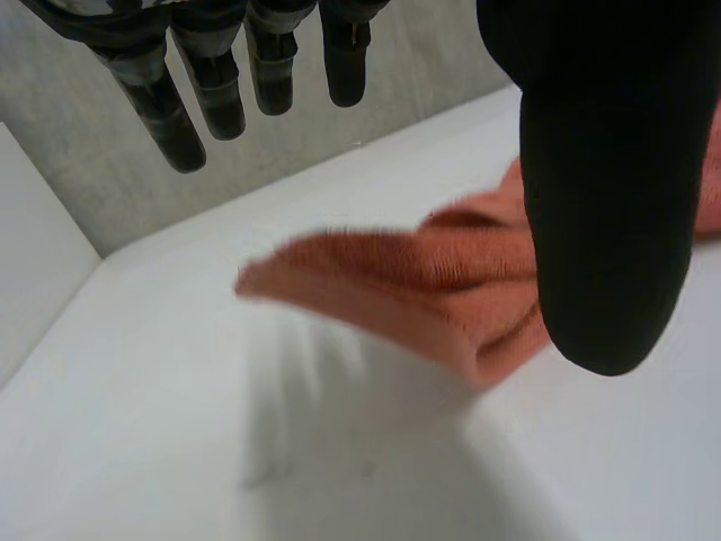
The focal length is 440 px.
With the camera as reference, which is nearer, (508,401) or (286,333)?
(508,401)

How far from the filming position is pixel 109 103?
622 mm

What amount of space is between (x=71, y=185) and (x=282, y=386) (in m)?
0.585

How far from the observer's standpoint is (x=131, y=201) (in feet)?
2.240

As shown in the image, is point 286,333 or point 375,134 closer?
point 286,333

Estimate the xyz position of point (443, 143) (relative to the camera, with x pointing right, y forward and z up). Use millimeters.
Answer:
(106, 572, 169)

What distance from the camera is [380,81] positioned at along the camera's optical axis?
68.6 centimetres

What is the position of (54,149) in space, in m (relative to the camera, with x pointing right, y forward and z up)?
(-0.443, 0.632, 0.180)

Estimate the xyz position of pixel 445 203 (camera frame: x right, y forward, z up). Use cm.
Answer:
(7.7, 40.6, 6.5)

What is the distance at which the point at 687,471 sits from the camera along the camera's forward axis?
14.7 centimetres

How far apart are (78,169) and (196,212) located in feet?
0.573

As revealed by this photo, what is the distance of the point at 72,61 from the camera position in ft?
1.942

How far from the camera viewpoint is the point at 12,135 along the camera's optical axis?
60.9 centimetres

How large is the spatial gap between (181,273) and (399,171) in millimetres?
279

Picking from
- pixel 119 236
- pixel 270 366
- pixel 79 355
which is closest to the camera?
pixel 270 366

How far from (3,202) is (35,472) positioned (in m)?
0.404

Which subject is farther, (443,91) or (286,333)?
(443,91)

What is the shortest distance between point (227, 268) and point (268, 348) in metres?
0.185

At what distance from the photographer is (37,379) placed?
0.402 meters

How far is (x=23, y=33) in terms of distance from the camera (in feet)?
1.869

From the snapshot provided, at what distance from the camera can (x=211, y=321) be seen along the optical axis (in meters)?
0.370

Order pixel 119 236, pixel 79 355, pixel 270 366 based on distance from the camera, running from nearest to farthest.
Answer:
pixel 270 366
pixel 79 355
pixel 119 236

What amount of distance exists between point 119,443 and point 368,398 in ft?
0.536
